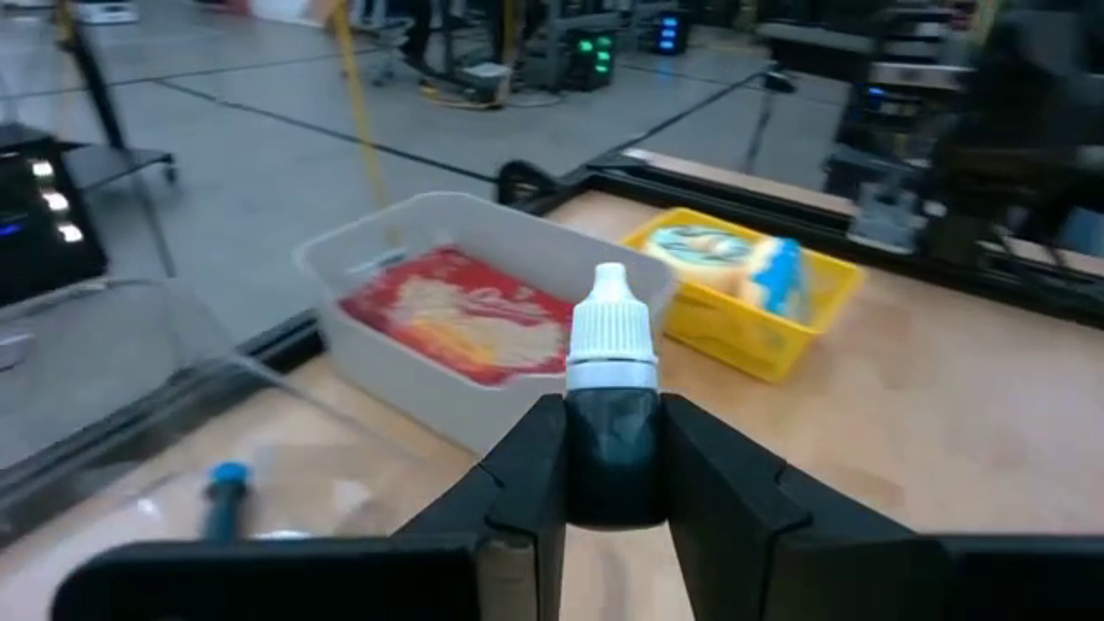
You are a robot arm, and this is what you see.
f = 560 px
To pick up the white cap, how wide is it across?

Approx. 1.4 centimeters

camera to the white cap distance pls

Approx. 9.7 centimeters

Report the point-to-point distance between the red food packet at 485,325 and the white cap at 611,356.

Approx. 24.4 centimeters

